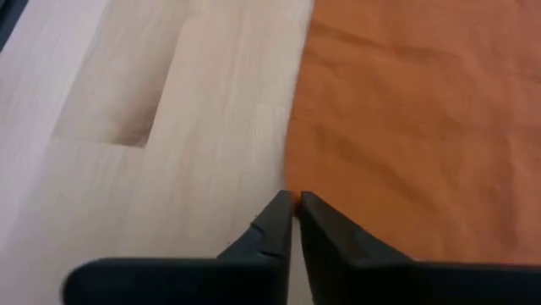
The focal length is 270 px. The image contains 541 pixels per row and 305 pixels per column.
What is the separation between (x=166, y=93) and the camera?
14.0cm

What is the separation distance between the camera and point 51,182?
125 mm

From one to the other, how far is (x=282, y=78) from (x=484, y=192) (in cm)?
11.2

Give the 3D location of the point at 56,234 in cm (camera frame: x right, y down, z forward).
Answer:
(-9.3, 3.5, 11.7)

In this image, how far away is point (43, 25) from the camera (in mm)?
153

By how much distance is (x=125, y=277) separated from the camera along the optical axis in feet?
0.115

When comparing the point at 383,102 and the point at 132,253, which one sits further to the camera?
the point at 383,102

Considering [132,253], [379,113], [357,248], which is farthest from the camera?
[379,113]

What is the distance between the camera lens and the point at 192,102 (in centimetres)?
13.9

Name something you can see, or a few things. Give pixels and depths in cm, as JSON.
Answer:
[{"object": "shallow notch", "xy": [110, 119], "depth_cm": 13.5}]

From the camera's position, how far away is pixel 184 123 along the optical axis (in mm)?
135

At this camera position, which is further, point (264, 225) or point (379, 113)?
point (379, 113)

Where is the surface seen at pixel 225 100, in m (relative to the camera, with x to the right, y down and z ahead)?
(-0.024, -0.027, 0.140)

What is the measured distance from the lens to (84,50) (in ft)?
0.486

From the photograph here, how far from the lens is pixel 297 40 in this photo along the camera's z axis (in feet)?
0.501

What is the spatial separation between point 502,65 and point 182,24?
179 mm

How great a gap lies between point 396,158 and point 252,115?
7.3 centimetres
